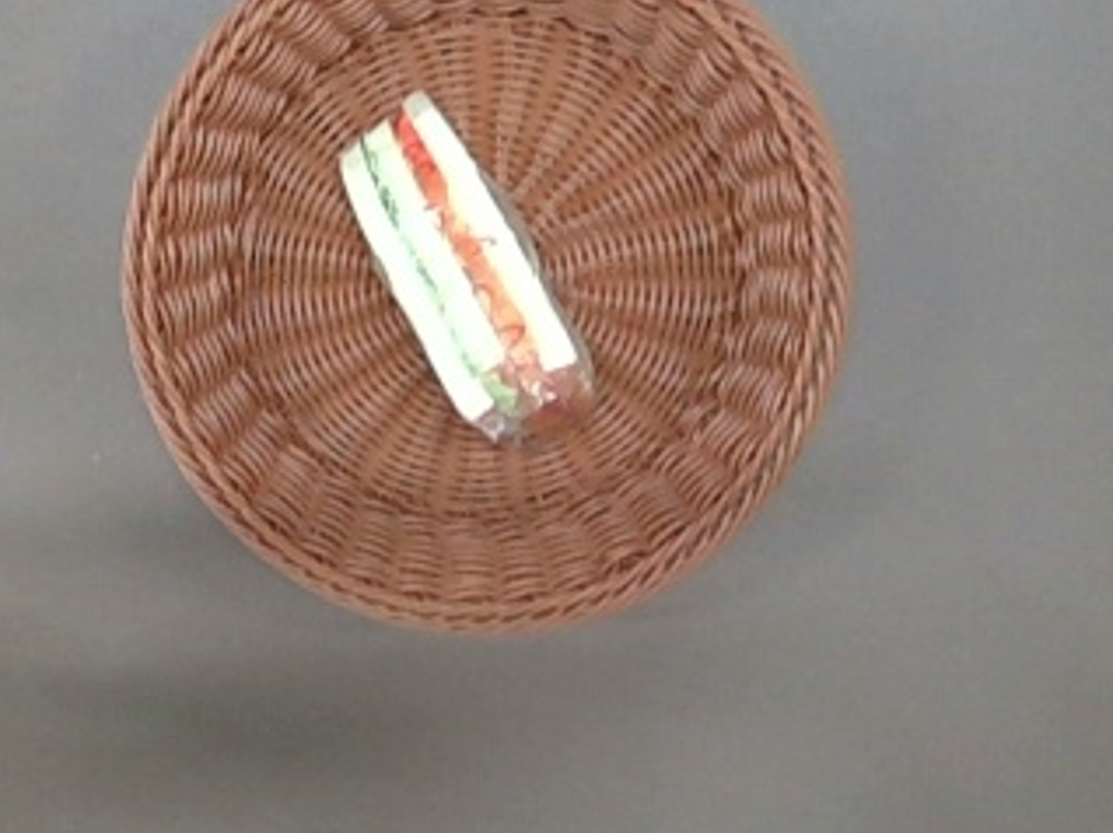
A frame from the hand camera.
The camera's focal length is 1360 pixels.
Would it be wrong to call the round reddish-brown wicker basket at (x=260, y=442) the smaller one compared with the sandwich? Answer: yes
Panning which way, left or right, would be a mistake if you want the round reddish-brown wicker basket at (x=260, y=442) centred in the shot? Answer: right
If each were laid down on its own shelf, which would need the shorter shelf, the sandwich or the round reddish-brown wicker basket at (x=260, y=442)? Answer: the sandwich
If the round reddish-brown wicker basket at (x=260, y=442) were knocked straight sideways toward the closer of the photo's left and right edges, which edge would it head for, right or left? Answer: left
